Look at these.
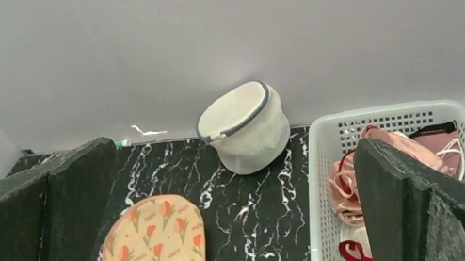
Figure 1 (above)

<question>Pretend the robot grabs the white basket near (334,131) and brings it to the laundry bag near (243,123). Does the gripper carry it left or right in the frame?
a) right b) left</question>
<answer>b) left</answer>
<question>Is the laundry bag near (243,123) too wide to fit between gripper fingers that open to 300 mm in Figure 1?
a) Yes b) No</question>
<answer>b) No</answer>
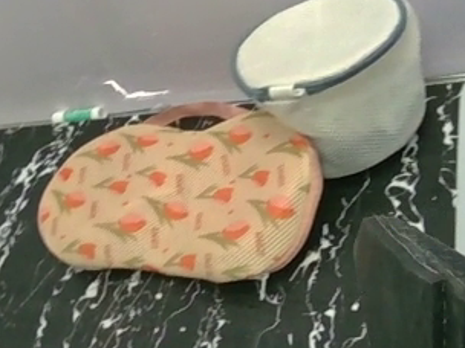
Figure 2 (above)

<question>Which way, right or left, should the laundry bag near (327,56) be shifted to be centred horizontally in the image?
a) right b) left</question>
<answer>b) left</answer>
